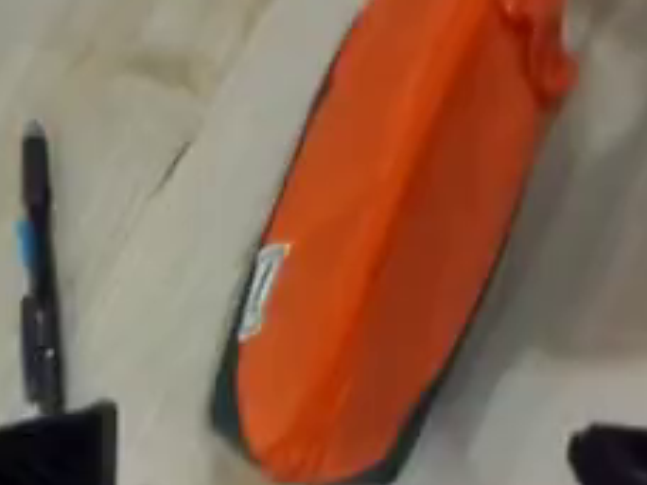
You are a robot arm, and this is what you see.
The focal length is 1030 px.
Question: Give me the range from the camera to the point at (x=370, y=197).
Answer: I'd estimate 0.339 m.

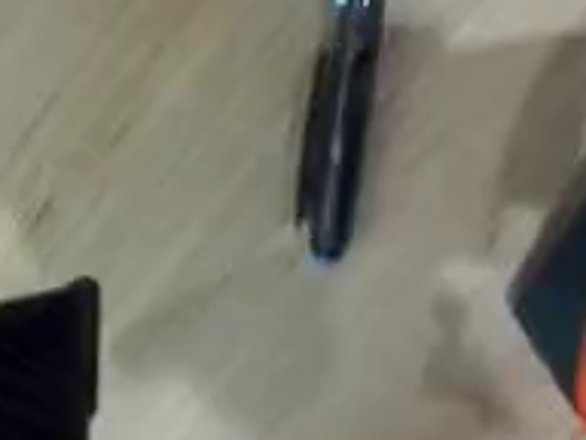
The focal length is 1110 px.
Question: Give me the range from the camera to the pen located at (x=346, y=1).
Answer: I'd estimate 0.289 m.

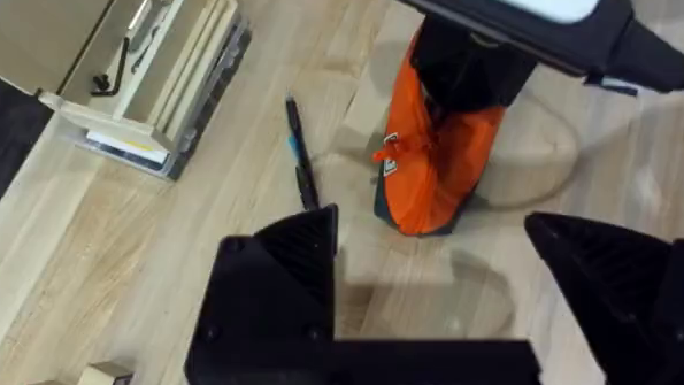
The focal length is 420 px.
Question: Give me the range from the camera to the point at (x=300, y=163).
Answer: I'd estimate 0.422 m.

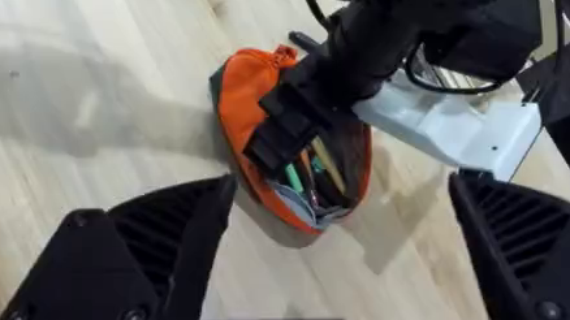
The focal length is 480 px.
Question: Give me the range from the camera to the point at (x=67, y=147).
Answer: I'd estimate 0.492 m.

